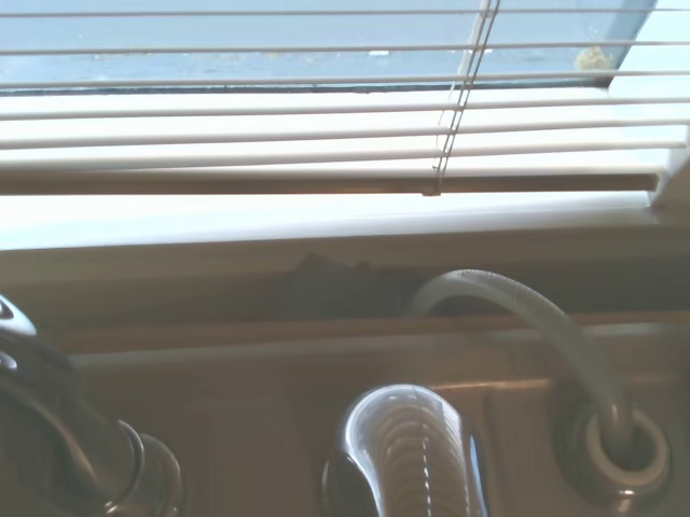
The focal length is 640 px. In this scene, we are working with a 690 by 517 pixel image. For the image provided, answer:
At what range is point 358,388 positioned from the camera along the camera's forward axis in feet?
0.98

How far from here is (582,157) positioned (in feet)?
1.40

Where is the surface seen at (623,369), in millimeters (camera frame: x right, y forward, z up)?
(128, 309, -51)

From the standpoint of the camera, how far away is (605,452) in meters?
0.28

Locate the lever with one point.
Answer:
[409, 453]

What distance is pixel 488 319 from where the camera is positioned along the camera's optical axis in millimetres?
321

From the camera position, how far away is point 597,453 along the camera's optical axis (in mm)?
276

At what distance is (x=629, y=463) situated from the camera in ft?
0.90

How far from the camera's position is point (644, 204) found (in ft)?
1.43

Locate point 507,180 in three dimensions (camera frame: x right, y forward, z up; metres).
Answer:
(0.099, 0.417, 0.053)

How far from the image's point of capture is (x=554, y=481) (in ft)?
0.94
